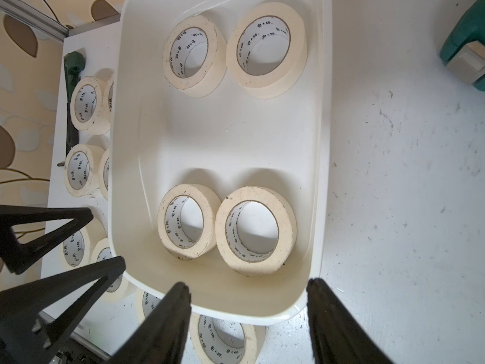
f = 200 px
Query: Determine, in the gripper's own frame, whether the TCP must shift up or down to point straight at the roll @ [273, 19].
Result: Up.
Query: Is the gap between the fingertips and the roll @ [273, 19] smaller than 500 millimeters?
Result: Yes.
